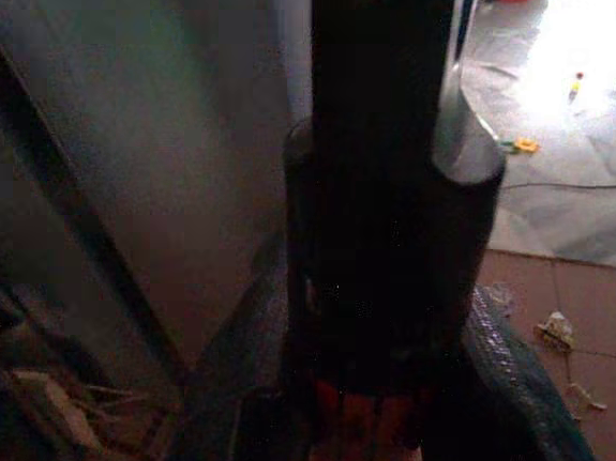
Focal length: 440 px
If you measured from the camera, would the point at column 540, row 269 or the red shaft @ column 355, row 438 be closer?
the red shaft @ column 355, row 438
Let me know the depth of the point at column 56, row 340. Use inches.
29 inches
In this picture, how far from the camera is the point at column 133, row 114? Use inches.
20 inches
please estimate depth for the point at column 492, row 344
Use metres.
0.06 metres
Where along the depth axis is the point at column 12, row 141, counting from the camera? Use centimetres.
41 centimetres
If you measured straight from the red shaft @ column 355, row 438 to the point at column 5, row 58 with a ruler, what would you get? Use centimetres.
44 centimetres
